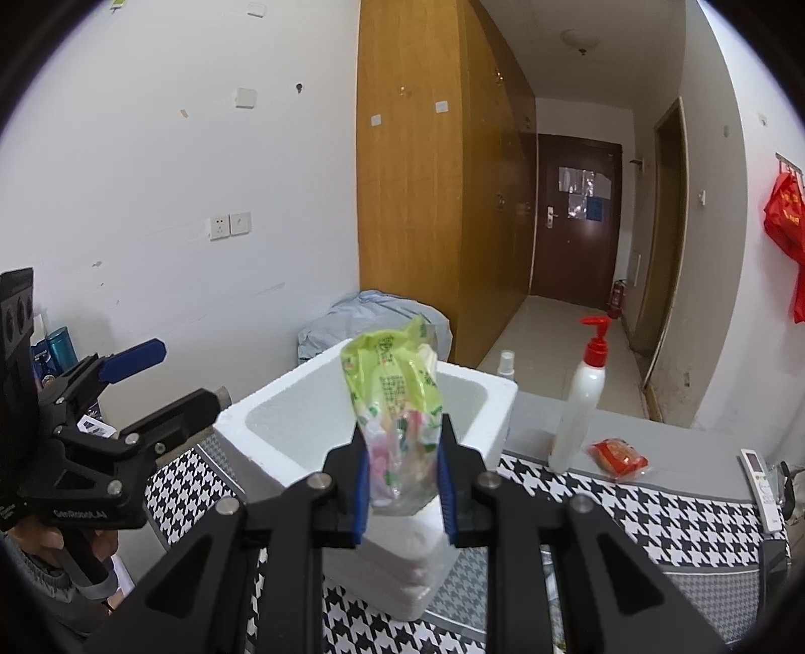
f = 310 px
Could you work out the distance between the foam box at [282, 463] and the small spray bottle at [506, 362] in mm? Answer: 289 mm.
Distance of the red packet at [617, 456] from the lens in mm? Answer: 320 mm.
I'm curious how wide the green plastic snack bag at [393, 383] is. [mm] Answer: 30 mm.
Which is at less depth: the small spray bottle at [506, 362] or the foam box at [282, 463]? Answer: The foam box.
